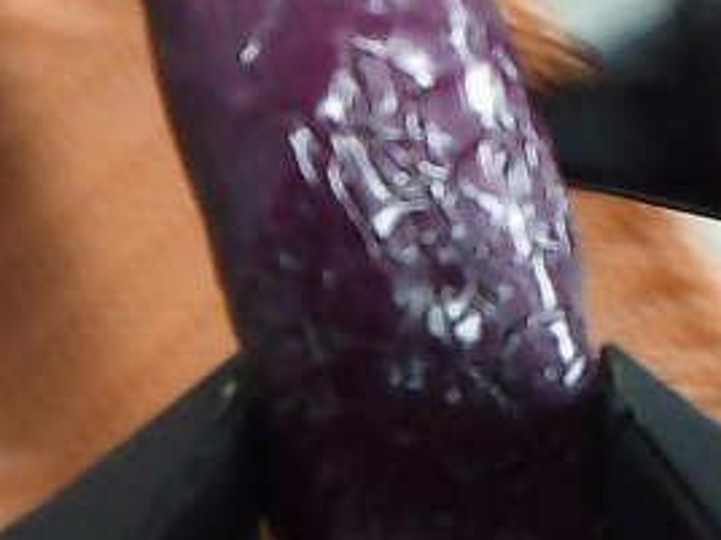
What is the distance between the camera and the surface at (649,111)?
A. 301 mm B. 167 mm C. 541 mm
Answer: A. 301 mm
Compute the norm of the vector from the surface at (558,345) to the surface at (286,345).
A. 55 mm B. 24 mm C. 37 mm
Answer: B. 24 mm
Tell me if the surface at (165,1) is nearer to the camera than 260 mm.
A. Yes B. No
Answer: A. Yes
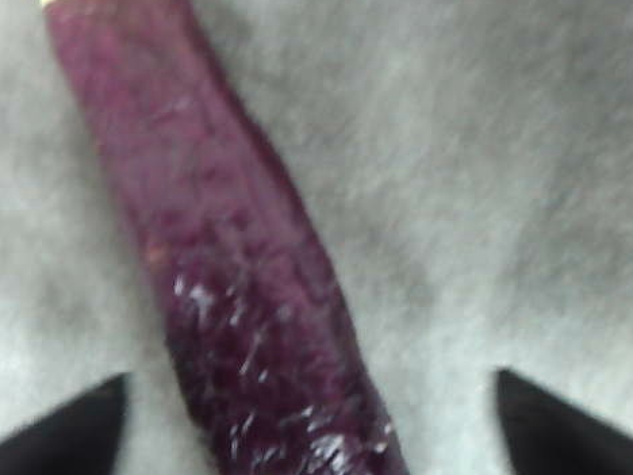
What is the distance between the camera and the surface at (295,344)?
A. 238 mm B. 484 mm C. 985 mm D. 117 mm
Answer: D. 117 mm
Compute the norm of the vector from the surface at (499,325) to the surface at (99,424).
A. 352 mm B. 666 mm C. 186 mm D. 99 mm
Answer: D. 99 mm
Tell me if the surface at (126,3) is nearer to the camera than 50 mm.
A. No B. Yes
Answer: A. No
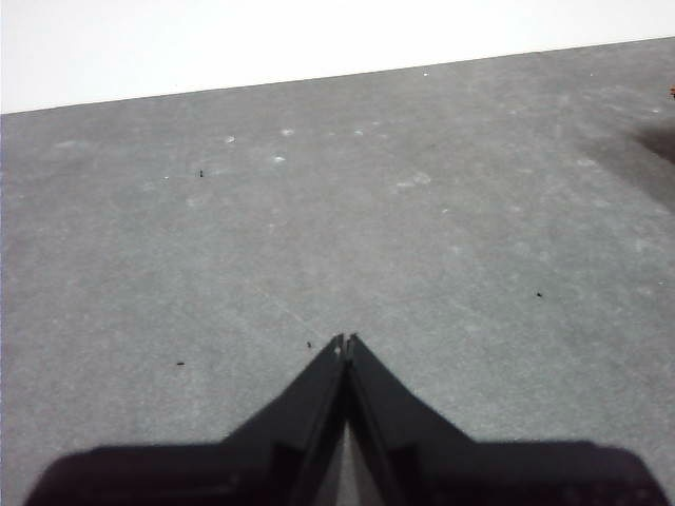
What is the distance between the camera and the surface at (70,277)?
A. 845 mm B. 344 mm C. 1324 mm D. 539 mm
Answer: B. 344 mm
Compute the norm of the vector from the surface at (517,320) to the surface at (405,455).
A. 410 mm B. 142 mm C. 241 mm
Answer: C. 241 mm
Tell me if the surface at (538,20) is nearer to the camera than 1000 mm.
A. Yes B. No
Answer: A. Yes
